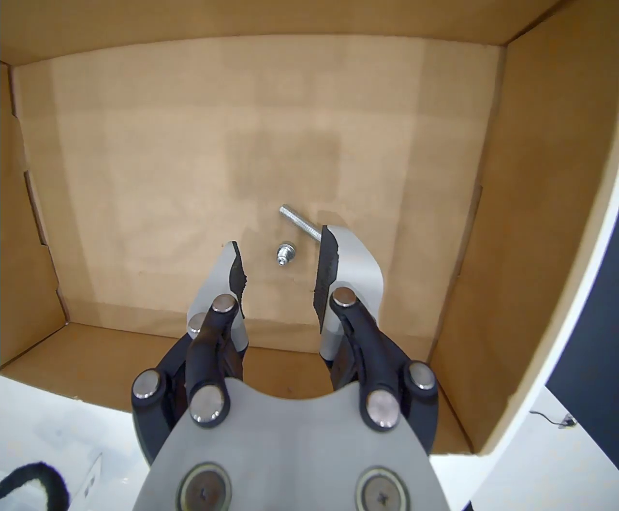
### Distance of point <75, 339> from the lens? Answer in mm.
176mm

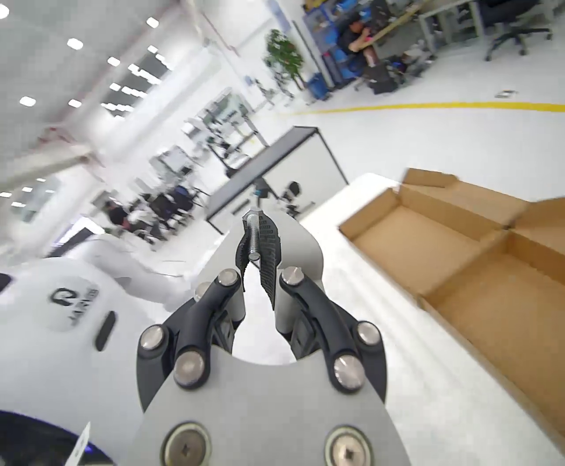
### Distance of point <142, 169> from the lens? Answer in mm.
5845mm

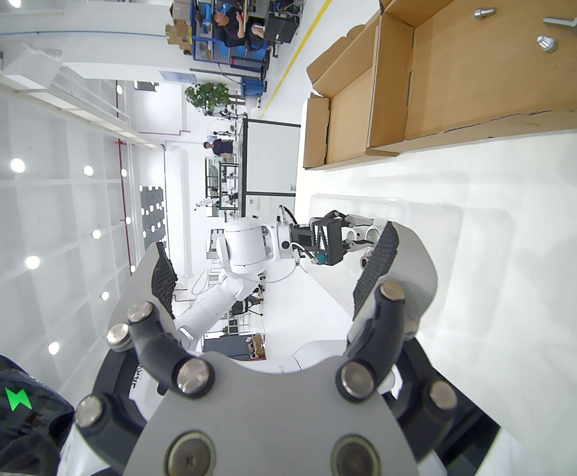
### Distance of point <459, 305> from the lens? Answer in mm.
273mm

